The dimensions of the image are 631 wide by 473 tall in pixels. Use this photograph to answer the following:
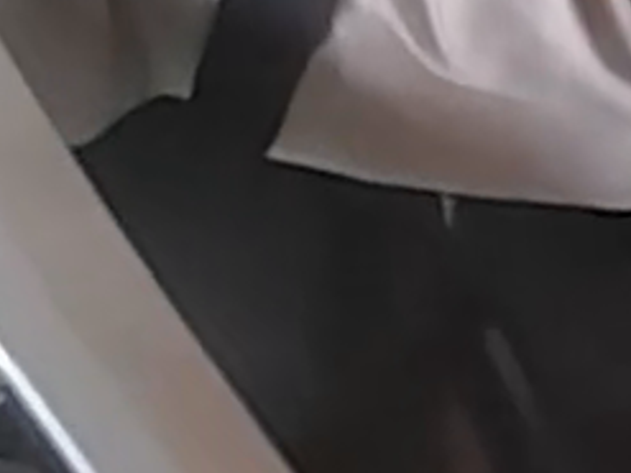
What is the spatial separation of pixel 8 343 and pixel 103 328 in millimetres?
28

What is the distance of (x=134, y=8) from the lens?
0.555 m

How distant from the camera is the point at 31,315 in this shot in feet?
1.533

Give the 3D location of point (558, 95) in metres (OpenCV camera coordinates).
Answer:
(0.072, -0.042, 0.535)

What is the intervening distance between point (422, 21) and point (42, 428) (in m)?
0.156

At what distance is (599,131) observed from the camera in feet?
1.821

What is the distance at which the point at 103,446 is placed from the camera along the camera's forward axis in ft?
1.535

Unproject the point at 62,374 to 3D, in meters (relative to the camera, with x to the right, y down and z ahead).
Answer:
(-0.065, 0.035, 0.467)

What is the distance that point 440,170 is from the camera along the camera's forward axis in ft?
1.923

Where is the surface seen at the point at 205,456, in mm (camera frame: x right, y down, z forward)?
(-29, 58, 485)

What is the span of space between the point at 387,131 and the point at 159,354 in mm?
123

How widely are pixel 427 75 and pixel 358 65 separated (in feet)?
0.068

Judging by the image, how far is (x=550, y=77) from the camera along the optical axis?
525 millimetres

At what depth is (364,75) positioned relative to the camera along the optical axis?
545 millimetres

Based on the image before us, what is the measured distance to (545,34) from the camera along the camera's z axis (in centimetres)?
50.8

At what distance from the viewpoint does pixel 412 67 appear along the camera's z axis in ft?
1.761
